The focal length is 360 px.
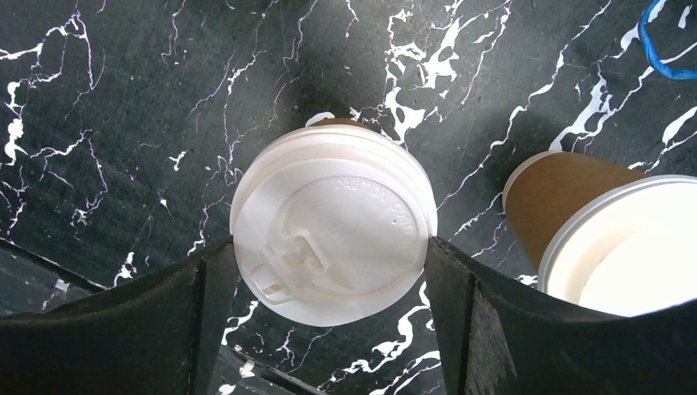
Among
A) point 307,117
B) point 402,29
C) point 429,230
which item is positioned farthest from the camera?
point 307,117

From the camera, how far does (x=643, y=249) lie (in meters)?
0.145

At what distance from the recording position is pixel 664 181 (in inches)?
5.76

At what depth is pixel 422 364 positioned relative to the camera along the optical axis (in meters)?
0.315

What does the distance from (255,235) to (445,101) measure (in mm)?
146

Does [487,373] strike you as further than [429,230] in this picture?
No

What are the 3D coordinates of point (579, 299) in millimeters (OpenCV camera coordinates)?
(99, 42, 151)

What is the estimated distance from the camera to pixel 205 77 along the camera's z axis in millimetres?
212

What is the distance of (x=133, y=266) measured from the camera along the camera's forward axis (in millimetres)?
270

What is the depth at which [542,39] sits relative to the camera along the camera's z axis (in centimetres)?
20.4

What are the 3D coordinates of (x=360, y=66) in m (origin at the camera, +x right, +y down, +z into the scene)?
(0.007, -0.079, 0.210)

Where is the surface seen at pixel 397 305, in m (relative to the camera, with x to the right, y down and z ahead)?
(0.039, 0.084, 0.287)

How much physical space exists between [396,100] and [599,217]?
0.408ft

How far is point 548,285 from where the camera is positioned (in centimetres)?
16.4

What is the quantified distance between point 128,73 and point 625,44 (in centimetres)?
29.3

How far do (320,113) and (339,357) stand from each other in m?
0.211

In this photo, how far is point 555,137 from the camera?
22.9 centimetres

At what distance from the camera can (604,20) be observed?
200 mm

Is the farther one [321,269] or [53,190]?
[53,190]

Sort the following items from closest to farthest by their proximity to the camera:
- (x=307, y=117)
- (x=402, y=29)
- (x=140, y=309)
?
(x=140, y=309) → (x=402, y=29) → (x=307, y=117)

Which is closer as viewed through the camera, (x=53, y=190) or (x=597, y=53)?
(x=597, y=53)

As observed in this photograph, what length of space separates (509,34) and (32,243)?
0.355m

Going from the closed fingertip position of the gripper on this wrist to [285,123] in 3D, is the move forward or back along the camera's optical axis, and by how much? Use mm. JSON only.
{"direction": "forward", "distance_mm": 75}

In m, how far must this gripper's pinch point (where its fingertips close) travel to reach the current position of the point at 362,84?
0.111

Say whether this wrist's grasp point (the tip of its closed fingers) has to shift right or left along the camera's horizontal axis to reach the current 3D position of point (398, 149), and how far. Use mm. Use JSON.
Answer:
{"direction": "right", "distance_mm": 26}

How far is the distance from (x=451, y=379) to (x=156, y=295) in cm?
8.9

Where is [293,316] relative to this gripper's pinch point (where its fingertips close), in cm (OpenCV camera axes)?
(-1.6, 3.3, 0.7)
